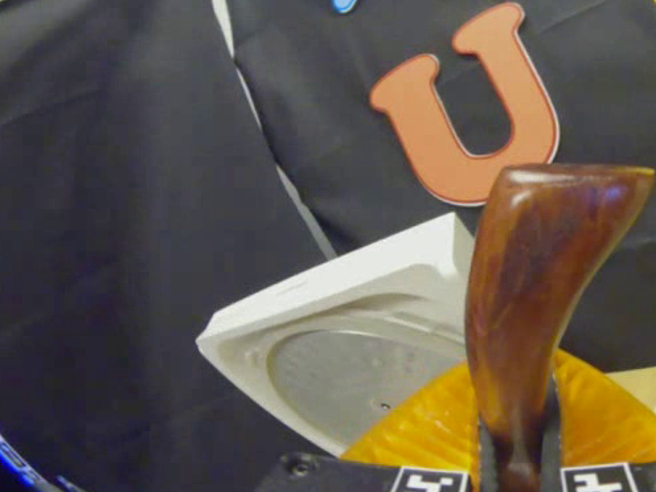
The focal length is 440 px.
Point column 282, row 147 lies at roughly 36 inches from the camera.
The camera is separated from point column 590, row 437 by 3 inches.
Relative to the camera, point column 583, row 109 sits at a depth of 18 inches.
